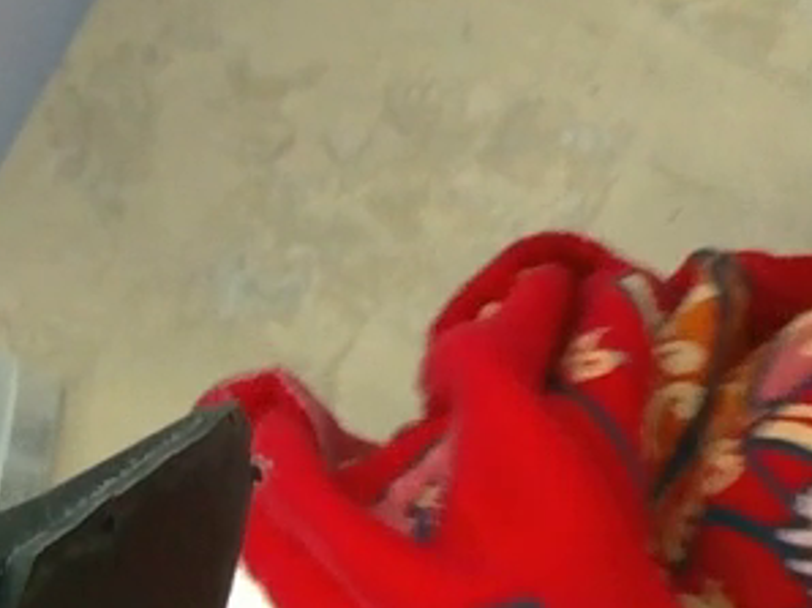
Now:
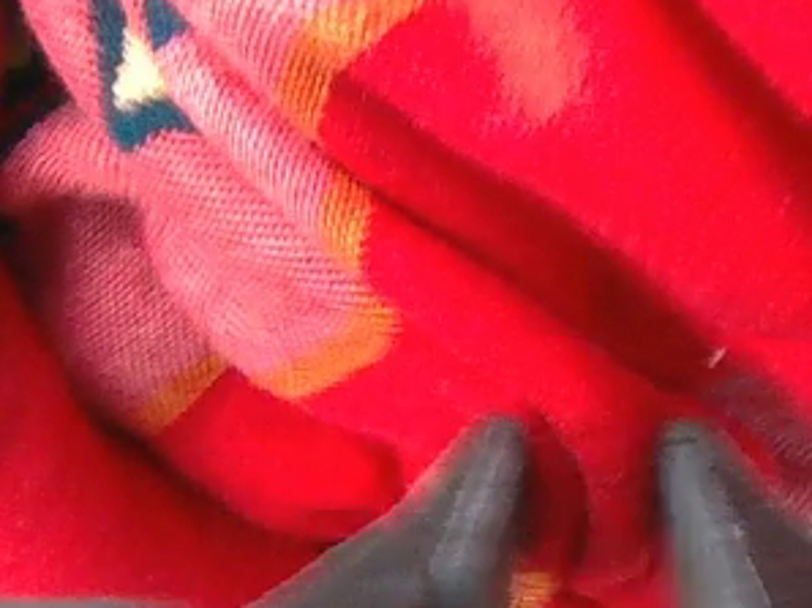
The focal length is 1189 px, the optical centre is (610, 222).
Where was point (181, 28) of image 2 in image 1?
out of view
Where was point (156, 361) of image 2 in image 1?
out of view
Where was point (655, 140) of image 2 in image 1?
out of view
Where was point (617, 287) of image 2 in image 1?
out of view
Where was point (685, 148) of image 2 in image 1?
out of view
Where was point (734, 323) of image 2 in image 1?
out of view
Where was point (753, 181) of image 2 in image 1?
out of view
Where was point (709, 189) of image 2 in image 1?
out of view
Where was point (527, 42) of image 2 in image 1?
out of view
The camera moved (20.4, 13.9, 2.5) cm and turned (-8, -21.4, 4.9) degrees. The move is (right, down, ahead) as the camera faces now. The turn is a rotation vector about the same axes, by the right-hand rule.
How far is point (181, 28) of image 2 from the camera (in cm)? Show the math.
In image 1: out of view, so can't triangulate
Depth by eye ≈ 11.7 cm
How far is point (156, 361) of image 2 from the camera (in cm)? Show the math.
In image 1: out of view, so can't triangulate
Depth by eye ≈ 14.5 cm
